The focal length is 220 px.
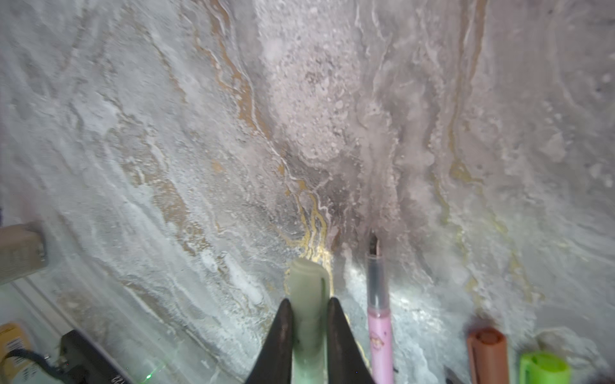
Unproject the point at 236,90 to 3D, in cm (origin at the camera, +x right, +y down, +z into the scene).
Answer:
(-4.3, -5.7, 12.9)

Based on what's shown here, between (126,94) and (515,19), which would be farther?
(126,94)

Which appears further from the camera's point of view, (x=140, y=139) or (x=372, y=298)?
(x=140, y=139)

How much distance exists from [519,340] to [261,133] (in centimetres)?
16.3

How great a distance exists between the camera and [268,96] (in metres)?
0.123

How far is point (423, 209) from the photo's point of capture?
0.351 feet

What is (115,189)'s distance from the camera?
7.13 inches

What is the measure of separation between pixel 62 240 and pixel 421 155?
1.093 ft

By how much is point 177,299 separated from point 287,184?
0.137m

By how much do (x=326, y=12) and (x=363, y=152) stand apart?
67 millimetres

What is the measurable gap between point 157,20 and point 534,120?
212mm

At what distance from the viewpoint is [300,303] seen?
8.7 cm

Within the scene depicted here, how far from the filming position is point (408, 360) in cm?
12.2

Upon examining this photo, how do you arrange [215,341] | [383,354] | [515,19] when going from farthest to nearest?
[215,341] > [383,354] > [515,19]

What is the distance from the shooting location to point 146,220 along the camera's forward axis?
0.175m

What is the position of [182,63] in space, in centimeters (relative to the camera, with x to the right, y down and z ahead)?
(-8.1, -7.8, 13.9)

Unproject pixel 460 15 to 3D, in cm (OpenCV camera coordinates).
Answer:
(6.4, -6.9, 8.9)

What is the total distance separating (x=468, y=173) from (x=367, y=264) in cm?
6.2

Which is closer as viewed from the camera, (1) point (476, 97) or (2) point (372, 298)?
(1) point (476, 97)

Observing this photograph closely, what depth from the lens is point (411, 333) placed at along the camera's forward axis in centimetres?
11.9

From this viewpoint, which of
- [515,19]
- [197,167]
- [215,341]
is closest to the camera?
[515,19]

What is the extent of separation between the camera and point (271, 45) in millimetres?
118

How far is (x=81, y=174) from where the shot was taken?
0.193m
